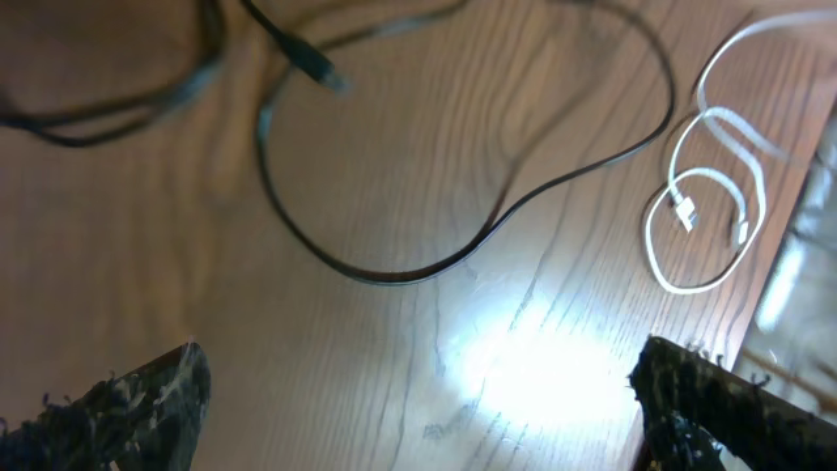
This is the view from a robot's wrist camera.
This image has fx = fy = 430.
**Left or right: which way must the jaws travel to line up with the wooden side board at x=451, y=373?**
right

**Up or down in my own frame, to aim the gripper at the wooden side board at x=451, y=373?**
down

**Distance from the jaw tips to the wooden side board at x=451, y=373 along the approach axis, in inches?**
7.0 inches

